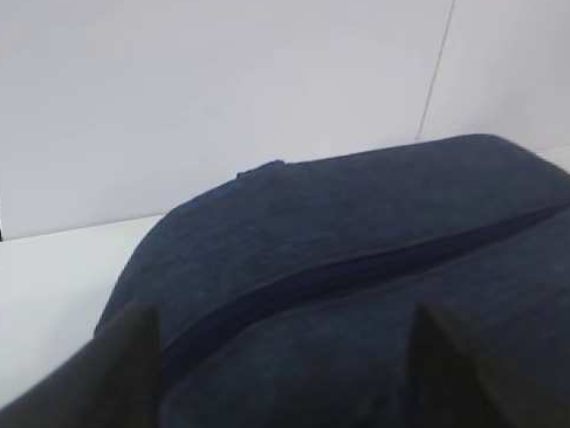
1. Tell me if the spot at pixel column 13, row 92 is farther away than the spot at pixel column 316, row 66.
Options: No | Yes
No
2. how far is it the spot at pixel column 48, row 7 to the spot at pixel column 327, row 11
Options: 0.202 m | 0.115 m
0.202 m
3. Is the distance from the camera to the spot at pixel column 48, row 7 smaller than the distance from the camera to the spot at pixel column 327, row 11?
Options: Yes | No
Yes
4. Does the camera see the spot at pixel column 141, row 157 at a greater distance than the spot at pixel column 0, row 105?
Options: No | Yes
Yes
5. How far does the camera sit from the spot at pixel column 266, row 97?
Options: 0.312 m | 0.464 m | 0.210 m | 0.691 m
0.464 m
6. Distance from the spot at pixel column 0, row 105 to the spot at pixel column 316, row 66?
Options: 0.122 m | 0.238 m
0.238 m
